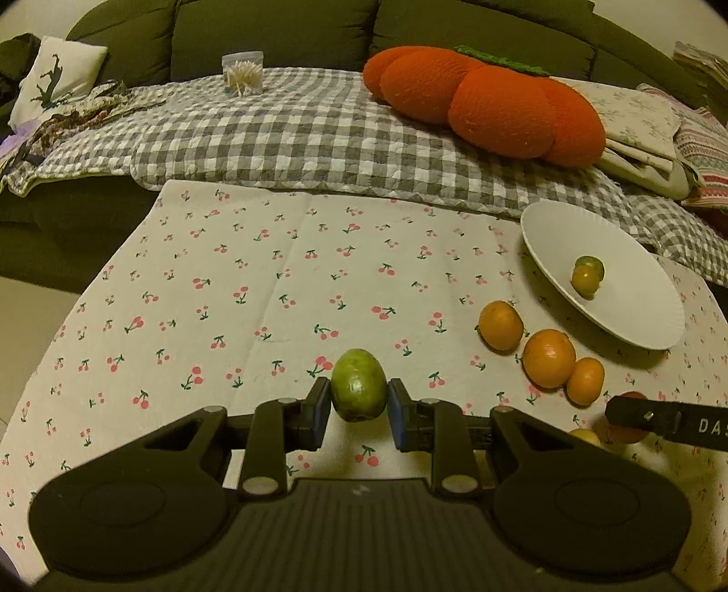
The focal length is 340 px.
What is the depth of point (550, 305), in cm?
27.5
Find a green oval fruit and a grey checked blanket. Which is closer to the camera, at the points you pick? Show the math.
Green oval fruit: pixel (357, 377), depth ≈ 14.4 cm
Grey checked blanket: pixel (314, 130), depth ≈ 35.4 cm
Compare the depths: 14.4 < 35.4
Answer: green oval fruit
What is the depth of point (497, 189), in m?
0.352
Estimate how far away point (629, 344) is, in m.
0.250
